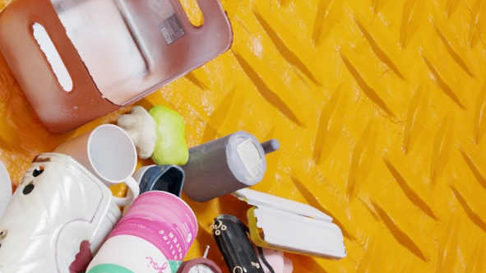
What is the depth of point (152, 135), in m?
1.032
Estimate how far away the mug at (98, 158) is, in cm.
96.0
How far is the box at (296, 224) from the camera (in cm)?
116.5
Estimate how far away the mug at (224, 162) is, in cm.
109.7
